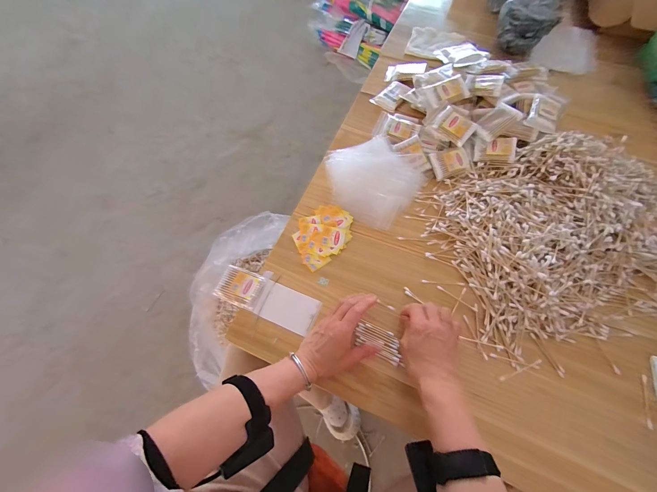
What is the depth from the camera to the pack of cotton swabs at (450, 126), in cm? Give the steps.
Edges: (436, 113), (467, 140)
Physical span parallel to the image plane ≈ 8.2 cm
Apparent span = √((467 - 436)² + (140 - 113)²) = 41 px
Focal length ≈ 280 px
Distance from the camera = focal length · physical span / apparent span = 280 · 8.2 / 41 = 56.0 cm
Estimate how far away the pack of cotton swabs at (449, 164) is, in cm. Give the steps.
Edges: (432, 168), (469, 155)
Physical span parallel to the image plane ≈ 7.7 cm
Apparent span = √((469 - 432)² + (168 - 155)²) = 39 px
Distance from the camera = focal length · physical span / apparent span = 280 · 7.7 / 39 = 55.3 cm
